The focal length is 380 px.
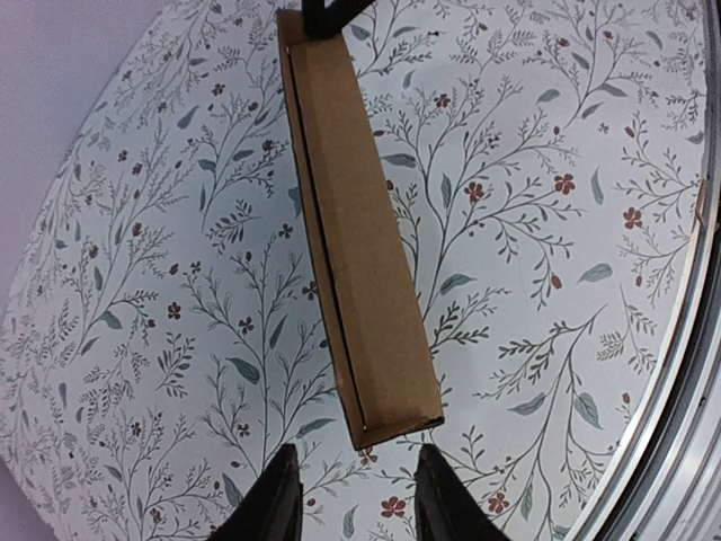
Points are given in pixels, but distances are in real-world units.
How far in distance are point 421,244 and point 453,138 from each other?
0.304ft

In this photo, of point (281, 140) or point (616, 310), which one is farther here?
point (281, 140)

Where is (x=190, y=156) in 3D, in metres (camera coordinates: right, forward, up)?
(-0.169, 0.355, 0.110)

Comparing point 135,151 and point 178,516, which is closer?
point 178,516

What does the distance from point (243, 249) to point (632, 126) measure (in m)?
0.35

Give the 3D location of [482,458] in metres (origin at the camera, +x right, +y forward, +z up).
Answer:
(0.089, 0.240, -0.137)

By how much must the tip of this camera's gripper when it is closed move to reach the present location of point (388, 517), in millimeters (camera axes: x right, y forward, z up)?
(23, 153, -137)

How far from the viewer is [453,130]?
295 millimetres

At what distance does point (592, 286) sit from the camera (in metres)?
0.25

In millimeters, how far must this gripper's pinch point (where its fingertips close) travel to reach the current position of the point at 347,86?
161

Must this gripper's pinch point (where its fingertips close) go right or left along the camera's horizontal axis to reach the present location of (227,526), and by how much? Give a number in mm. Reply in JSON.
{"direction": "left", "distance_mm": 24}

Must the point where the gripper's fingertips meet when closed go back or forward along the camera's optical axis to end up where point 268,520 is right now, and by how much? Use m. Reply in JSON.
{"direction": "back", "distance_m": 0.032}

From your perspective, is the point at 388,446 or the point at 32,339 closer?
the point at 388,446

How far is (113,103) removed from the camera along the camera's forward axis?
1.370ft

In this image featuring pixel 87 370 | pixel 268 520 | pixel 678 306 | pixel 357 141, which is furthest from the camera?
pixel 87 370

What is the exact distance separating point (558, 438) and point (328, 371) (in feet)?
0.58

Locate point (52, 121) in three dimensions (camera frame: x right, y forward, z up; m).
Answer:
(-0.415, 0.384, 0.195)

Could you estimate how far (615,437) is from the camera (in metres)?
0.22

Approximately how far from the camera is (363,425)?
12.9 centimetres

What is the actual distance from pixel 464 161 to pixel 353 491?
0.882 feet

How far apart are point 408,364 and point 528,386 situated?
154mm

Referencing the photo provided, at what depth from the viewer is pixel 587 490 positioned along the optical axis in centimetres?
21.4

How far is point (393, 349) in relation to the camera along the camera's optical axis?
0.459 ft

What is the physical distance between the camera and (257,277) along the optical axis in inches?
12.15

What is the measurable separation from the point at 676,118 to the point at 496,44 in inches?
7.26

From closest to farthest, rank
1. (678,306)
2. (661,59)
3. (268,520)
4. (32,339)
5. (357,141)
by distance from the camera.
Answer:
1. (268,520)
2. (357,141)
3. (678,306)
4. (661,59)
5. (32,339)

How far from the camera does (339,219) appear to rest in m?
0.15
